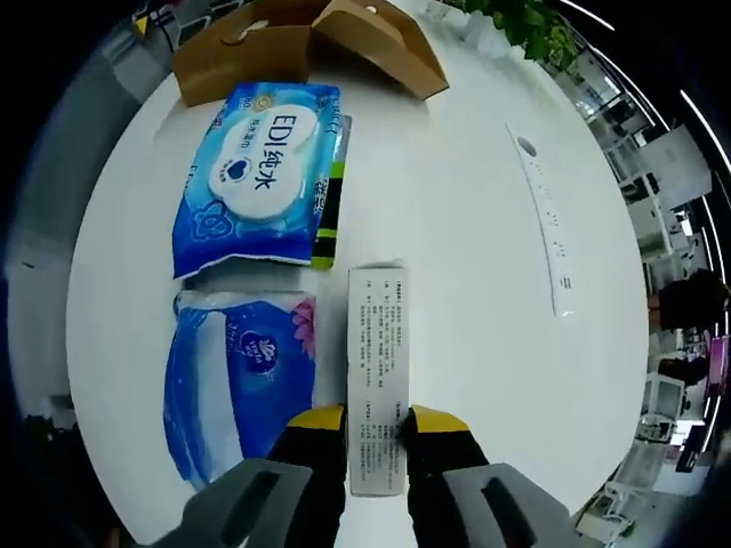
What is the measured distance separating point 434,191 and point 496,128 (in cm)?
19.2

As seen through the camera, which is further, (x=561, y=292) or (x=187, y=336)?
(x=561, y=292)

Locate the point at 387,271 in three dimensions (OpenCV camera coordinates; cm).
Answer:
(0.6, -1.1, 11.6)

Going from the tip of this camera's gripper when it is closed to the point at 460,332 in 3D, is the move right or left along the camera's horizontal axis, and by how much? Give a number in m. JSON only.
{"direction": "right", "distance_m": 0.057}

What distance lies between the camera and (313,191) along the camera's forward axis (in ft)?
0.458

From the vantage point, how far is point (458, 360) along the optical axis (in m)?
0.181

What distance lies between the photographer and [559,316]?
22.1 centimetres

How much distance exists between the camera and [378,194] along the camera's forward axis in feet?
0.613

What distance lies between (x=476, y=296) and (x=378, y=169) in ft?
0.456

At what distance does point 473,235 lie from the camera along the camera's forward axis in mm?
204

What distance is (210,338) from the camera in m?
0.090

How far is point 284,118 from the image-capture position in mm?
143

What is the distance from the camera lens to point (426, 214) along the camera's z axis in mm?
195

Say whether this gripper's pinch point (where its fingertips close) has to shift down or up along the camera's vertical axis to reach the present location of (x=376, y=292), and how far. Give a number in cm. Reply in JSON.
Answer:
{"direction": "up", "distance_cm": 5.6}

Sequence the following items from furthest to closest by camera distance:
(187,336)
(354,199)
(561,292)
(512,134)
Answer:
(512,134) → (561,292) → (354,199) → (187,336)

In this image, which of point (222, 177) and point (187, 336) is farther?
point (222, 177)

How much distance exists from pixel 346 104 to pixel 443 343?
255mm

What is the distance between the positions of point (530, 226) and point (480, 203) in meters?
0.076

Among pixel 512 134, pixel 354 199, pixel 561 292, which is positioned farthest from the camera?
pixel 512 134

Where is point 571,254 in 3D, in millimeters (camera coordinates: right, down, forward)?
(266, -54, 248)

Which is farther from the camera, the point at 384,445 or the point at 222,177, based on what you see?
the point at 222,177

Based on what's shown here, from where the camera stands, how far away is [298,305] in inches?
4.62

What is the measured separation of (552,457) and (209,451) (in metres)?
0.360

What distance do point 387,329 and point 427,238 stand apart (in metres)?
0.107

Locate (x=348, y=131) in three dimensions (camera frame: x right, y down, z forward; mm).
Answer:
(-26, -151, 188)

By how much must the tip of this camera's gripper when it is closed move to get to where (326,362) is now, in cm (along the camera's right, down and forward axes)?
(-4.5, -0.8, 3.0)

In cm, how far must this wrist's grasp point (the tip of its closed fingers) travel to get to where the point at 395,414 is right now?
2.4
